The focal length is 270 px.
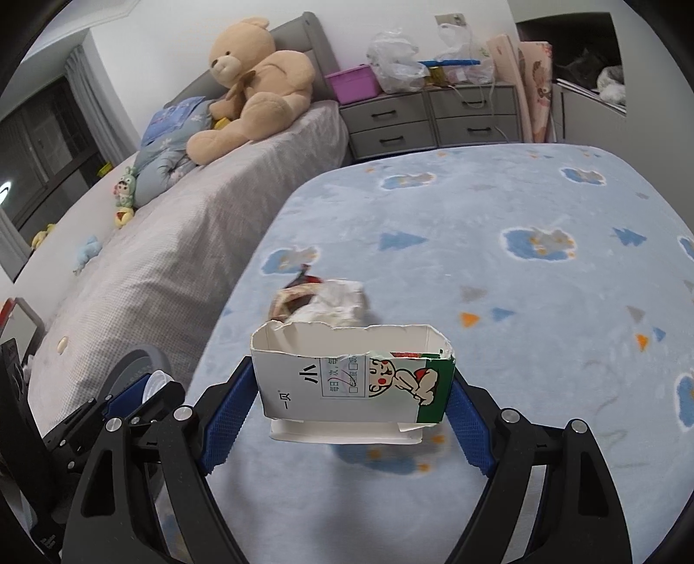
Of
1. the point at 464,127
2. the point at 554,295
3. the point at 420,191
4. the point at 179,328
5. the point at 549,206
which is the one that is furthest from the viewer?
the point at 464,127

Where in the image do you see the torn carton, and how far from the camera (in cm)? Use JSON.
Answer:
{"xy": [354, 382], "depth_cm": 9.7}

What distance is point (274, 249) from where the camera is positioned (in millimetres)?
364

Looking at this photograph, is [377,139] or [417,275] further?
[377,139]

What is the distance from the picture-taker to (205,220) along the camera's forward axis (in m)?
0.53

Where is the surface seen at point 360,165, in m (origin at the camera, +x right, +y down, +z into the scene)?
(0.024, -0.244, 0.478)

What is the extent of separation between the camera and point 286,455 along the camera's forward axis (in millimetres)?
169

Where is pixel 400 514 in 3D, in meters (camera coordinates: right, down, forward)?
(0.033, 0.139, 0.119)

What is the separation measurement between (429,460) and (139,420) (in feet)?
0.60

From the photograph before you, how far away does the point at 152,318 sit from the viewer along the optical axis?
404mm

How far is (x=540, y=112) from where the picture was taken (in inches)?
33.30

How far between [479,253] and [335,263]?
15.6cm

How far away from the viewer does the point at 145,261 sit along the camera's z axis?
0.42 m

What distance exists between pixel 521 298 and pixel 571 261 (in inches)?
3.08

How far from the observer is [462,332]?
192 mm

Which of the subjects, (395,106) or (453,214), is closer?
(453,214)

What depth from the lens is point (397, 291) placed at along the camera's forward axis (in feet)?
0.79

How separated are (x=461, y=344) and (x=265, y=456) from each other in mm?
176
